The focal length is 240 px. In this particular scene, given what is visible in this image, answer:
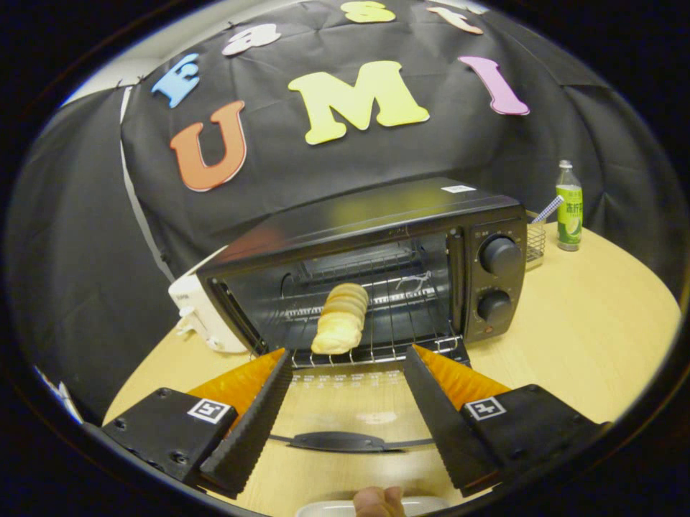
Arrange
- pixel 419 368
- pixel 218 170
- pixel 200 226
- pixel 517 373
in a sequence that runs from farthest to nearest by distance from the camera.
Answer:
pixel 200 226, pixel 218 170, pixel 517 373, pixel 419 368

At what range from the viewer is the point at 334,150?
1.802ft

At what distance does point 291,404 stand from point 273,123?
2.368ft

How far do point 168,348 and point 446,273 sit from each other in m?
0.572

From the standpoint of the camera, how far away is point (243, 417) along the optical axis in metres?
0.065

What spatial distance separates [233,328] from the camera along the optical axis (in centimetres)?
24.4

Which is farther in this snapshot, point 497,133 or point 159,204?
point 159,204

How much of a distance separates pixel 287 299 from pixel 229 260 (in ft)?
0.533

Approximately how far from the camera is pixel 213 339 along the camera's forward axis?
0.311 meters

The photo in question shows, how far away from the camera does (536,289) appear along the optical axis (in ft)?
0.898

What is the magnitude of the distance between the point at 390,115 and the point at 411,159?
0.497ft

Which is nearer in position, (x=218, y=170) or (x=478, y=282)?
(x=478, y=282)

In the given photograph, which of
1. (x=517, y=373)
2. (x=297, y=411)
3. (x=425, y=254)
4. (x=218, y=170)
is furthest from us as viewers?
(x=218, y=170)

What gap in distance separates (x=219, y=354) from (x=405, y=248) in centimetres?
39.8

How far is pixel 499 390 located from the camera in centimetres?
7.3

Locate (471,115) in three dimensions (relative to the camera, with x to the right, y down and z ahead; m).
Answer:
(0.342, -0.456, 0.454)

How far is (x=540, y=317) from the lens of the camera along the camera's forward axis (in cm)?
22.6

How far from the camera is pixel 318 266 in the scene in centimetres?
43.7

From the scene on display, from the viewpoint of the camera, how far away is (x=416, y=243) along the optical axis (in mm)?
385

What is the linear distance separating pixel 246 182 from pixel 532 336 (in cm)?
73.8

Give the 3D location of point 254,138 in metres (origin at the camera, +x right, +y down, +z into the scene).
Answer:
(-0.259, -0.398, 0.554)

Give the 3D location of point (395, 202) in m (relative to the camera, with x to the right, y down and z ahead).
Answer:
(0.054, -0.069, 0.241)

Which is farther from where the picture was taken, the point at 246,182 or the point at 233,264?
the point at 246,182
